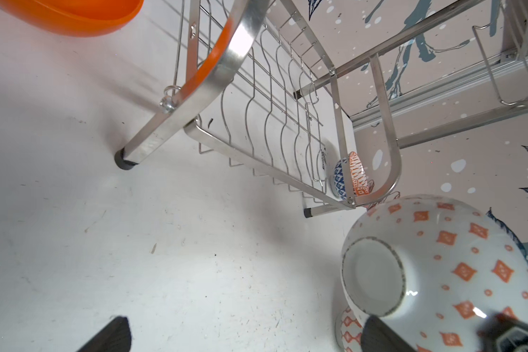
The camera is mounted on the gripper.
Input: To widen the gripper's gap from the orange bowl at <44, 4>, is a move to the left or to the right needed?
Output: right
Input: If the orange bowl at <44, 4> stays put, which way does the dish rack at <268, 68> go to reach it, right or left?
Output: left
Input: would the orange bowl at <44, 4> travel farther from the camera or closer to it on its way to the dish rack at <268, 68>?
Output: farther
